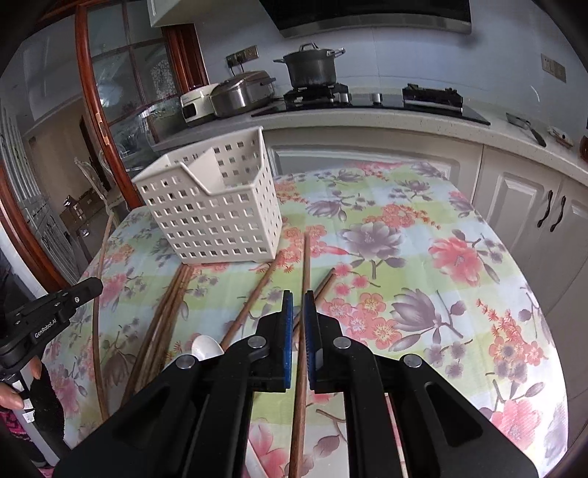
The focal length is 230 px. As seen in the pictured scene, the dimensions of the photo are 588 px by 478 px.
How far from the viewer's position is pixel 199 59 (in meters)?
1.11

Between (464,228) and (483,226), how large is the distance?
0.136ft

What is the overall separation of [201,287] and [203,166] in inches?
5.92

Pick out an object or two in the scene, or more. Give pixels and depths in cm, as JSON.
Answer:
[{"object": "white spoon", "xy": [208, 347], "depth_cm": 17.7}, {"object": "white perforated basket", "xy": [212, 213], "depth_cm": 23.6}]

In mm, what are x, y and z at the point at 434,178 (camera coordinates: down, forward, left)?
(-129, 379, -278)

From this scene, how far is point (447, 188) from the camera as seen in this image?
347 mm

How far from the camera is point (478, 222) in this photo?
0.27 m

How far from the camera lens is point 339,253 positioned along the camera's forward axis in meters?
0.27

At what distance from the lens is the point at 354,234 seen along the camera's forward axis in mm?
296

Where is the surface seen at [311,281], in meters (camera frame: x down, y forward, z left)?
(0.042, 0.250, -0.018)

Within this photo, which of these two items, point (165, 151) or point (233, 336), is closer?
point (233, 336)

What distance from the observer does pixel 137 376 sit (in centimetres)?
17.7

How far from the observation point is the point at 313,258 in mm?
276

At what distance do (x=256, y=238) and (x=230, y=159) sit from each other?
111 millimetres

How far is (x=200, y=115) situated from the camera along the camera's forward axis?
1050 millimetres

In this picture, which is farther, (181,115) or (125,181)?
(181,115)

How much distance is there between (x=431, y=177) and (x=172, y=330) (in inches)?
19.90
